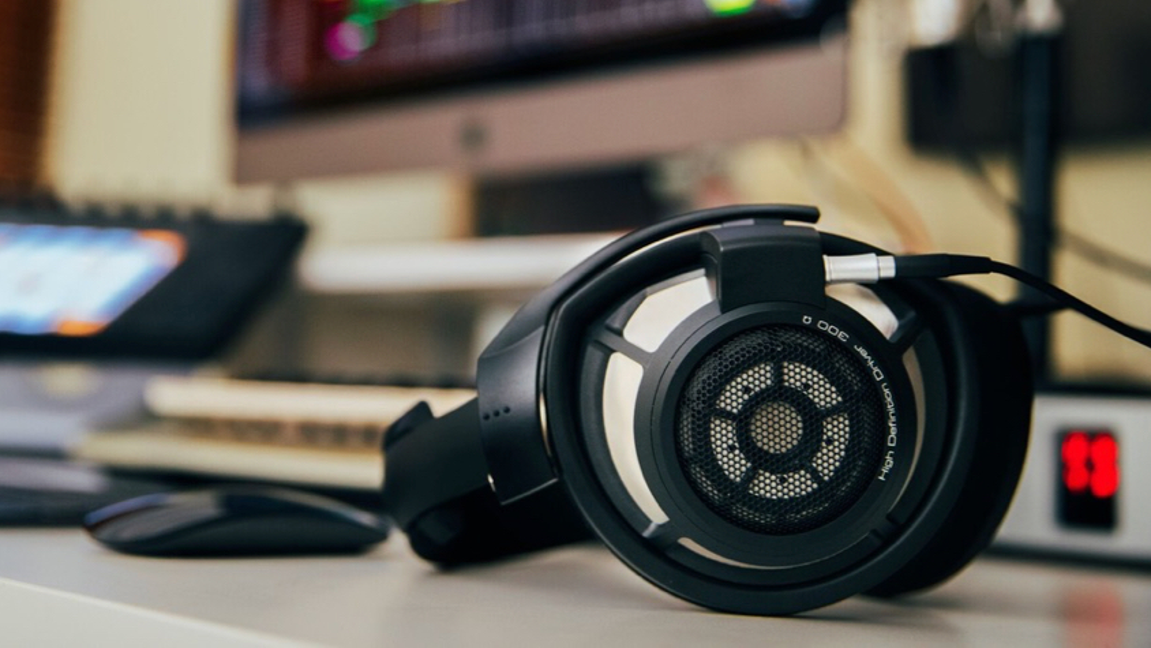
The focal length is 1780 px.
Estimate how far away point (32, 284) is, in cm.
109.8
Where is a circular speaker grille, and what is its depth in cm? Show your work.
Location: (779, 429)
Opposite edges: (678, 456), (885, 407)
Size in the image = sqrt((885 - 678)^2 + (456 - 407)^2) = 213 px
Actual size: about 7.0 cm
Depth = focal length * actual size / size in the image = 1780 * 7.0 / 213 = 58.5 cm
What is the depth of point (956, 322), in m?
0.603
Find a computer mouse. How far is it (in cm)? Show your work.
Location: (236, 523)
Opposite edges: (83, 523), (389, 525)
Size in the image = sqrt((389 - 83)^2 + (525 - 523)^2) = 306 px
Actual size: about 11.6 cm
Depth = focal length * actual size / size in the image = 1780 * 11.6 / 306 = 67.5 cm
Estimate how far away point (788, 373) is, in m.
0.589
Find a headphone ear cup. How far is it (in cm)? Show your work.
Location: (979, 433)
Opposite edges: (949, 577), (996, 304)
Size in the image = sqrt((996 - 949)^2 + (577 - 304)^2) = 277 px
Actual size: about 9.5 cm
Depth = focal length * actual size / size in the image = 1780 * 9.5 / 277 = 61.0 cm
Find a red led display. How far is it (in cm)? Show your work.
Location: (1088, 479)
Opposite edges: (1087, 527), (1088, 430)
Size in the image = sqrt((1088 - 1087)^2 + (527 - 430)^2) = 97 px
Actual size: about 4.0 cm
Depth = focal length * actual size / size in the image = 1780 * 4.0 / 97 = 73.4 cm
